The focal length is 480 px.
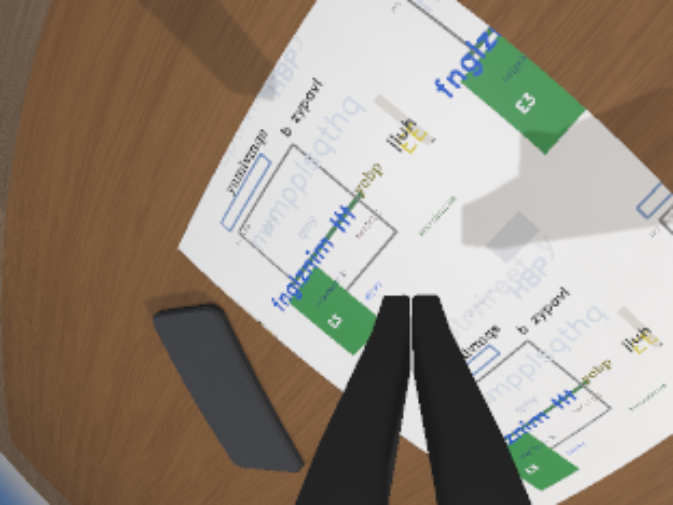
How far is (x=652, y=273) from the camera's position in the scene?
0.19 m

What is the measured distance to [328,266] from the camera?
0.830ft

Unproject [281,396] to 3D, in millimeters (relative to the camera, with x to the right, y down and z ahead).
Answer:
(-39, 96, 311)

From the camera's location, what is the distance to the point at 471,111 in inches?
7.57

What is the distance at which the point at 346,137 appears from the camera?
22.0 cm

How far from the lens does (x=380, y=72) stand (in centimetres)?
20.1

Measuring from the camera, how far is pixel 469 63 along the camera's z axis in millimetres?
184

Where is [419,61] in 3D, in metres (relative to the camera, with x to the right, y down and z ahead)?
(0.035, -0.083, 0.192)

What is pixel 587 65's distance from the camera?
16.5 cm

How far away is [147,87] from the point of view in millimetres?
256
